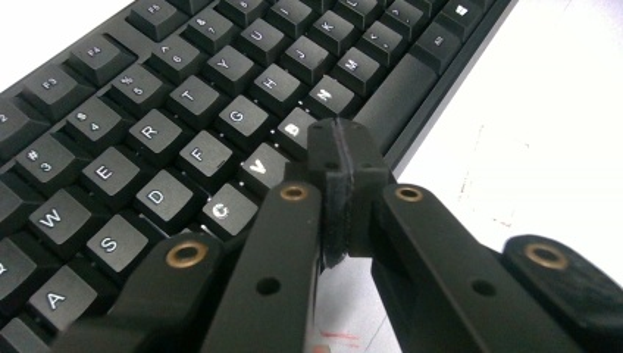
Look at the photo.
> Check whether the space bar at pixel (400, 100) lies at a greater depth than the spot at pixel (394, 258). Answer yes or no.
yes
